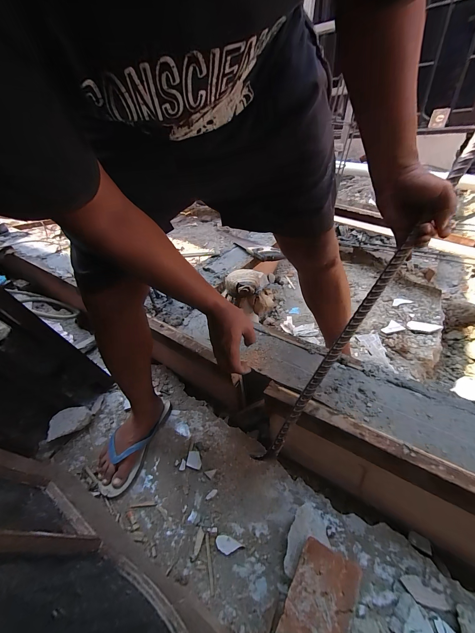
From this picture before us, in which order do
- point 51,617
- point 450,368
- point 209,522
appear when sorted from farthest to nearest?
point 450,368 > point 209,522 > point 51,617

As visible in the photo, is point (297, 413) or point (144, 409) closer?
point (297, 413)

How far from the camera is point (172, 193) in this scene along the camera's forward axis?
1.572 feet

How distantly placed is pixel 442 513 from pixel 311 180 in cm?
61.5

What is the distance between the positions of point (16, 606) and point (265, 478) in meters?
0.478

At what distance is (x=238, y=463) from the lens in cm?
64.2

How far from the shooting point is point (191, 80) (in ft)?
0.643

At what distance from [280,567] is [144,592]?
245 millimetres

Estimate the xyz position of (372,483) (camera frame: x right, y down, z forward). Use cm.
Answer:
(27.7, 34.5, 53.0)

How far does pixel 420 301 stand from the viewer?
3.522ft

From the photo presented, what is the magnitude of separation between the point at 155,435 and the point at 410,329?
0.935m

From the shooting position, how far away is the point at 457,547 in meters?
0.461

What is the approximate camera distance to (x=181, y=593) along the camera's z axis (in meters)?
0.470

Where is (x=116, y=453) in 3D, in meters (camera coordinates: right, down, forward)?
(-0.298, 0.337, 0.635)

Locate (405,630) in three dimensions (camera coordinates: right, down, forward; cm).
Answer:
(27.2, 50.8, 41.6)

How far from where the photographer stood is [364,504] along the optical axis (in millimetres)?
588

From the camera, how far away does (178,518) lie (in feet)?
1.843

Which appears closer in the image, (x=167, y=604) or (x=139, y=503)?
(x=167, y=604)

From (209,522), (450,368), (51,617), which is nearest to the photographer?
(51,617)

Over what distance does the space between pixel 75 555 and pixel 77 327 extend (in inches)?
38.81

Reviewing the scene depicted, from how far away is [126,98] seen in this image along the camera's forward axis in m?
0.197

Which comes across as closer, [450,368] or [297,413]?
[297,413]

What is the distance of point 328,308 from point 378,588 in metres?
0.531
